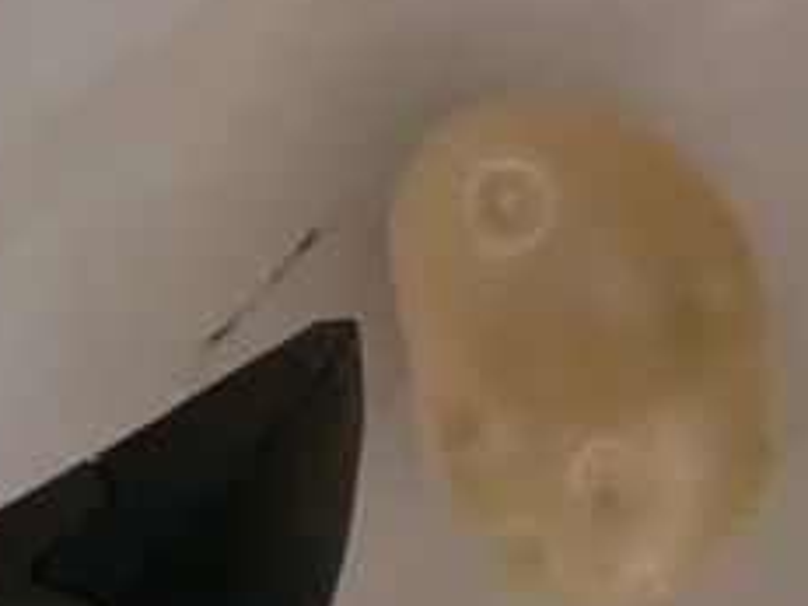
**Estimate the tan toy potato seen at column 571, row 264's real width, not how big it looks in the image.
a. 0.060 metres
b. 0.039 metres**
b.

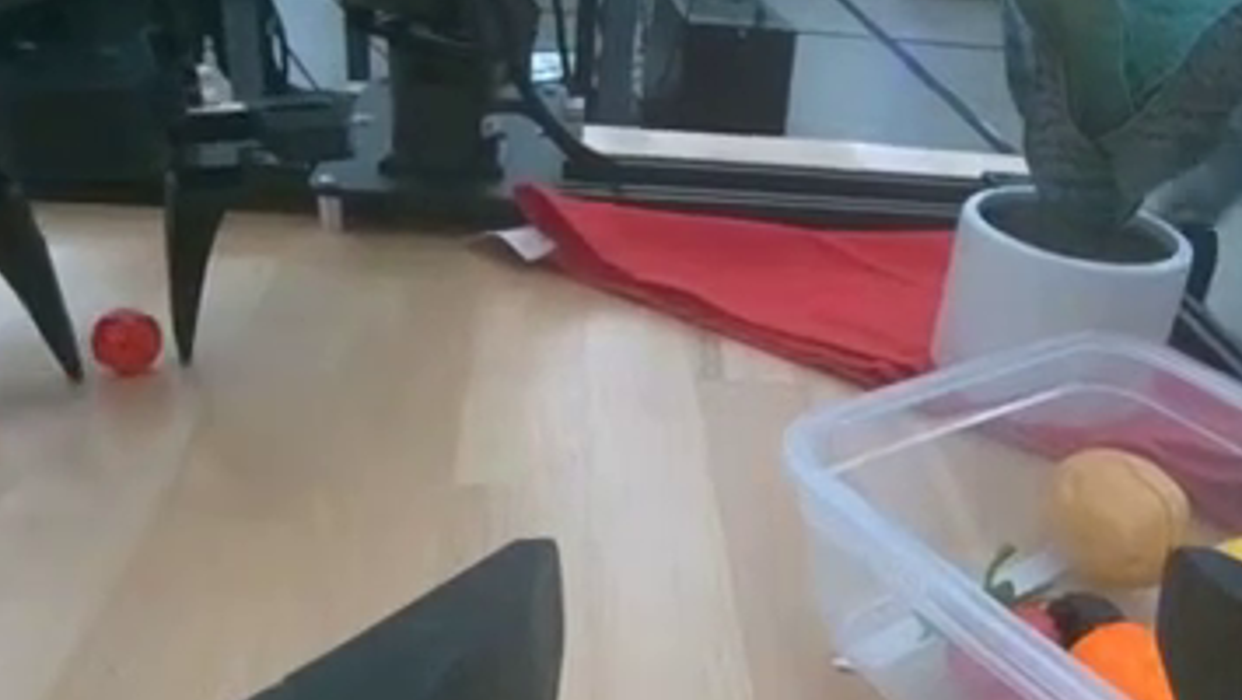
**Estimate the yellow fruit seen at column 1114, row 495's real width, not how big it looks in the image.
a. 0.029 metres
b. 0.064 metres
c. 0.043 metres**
c.

